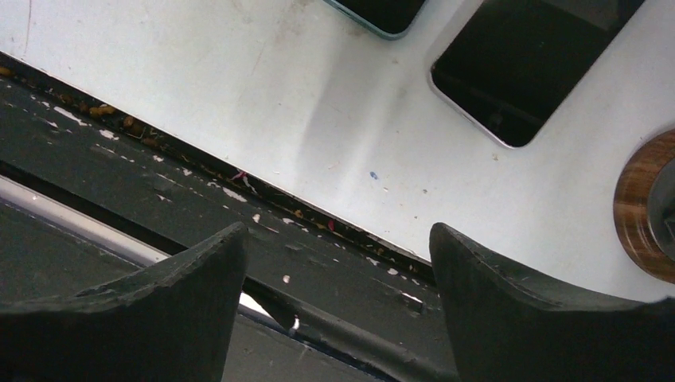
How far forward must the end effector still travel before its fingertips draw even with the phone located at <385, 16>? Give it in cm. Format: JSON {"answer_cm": 11.2}
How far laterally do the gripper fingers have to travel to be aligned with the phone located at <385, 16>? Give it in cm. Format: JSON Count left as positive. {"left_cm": -2.6}
